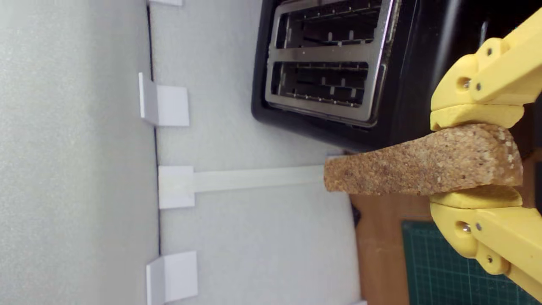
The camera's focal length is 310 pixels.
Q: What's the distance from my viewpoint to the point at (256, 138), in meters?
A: About 0.649 m
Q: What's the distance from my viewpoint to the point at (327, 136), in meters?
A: About 0.423 m
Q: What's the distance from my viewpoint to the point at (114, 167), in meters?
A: About 0.424 m
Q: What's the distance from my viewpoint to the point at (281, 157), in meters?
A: About 0.678 m
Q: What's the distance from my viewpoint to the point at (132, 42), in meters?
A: About 0.501 m
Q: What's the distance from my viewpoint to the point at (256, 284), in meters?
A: About 0.626 m
